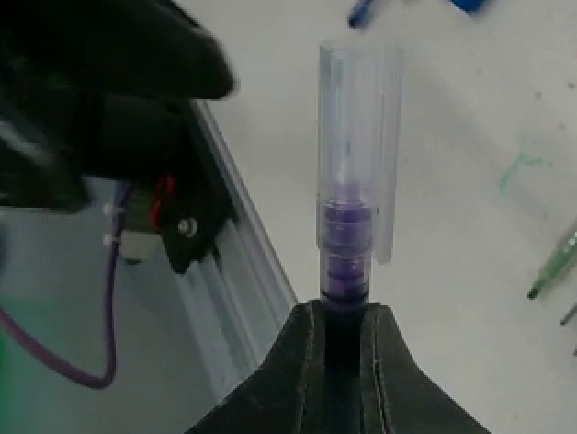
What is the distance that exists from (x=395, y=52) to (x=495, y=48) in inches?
2.47

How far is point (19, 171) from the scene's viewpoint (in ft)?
0.419

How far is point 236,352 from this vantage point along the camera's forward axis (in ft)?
1.439

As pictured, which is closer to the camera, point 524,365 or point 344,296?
point 344,296

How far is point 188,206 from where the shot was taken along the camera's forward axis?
1.627 feet

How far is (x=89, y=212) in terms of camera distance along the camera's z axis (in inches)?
26.38

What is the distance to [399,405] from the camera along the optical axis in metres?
0.089

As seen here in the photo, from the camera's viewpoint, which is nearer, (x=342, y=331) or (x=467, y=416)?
(x=467, y=416)

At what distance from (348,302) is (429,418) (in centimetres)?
5.2

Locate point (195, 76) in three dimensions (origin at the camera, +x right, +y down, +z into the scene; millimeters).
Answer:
(-18, -28, 146)

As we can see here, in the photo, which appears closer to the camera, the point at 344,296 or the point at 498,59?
the point at 344,296

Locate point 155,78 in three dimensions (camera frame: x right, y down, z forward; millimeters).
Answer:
(-28, -29, 154)

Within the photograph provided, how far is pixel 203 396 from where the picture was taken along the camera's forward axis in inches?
18.38

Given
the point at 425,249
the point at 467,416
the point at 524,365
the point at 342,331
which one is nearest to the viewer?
the point at 467,416

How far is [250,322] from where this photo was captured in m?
0.431

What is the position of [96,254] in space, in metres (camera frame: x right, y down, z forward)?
(-0.165, 0.032, 0.645)

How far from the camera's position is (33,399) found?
706 millimetres

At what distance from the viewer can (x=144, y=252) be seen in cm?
56.0

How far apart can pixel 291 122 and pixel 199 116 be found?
4.26 inches

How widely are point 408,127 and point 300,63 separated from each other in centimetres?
10.9

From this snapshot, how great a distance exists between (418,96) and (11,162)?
248 millimetres

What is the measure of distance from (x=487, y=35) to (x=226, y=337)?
24.0cm

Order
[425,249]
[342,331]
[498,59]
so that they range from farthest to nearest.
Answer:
[425,249]
[498,59]
[342,331]
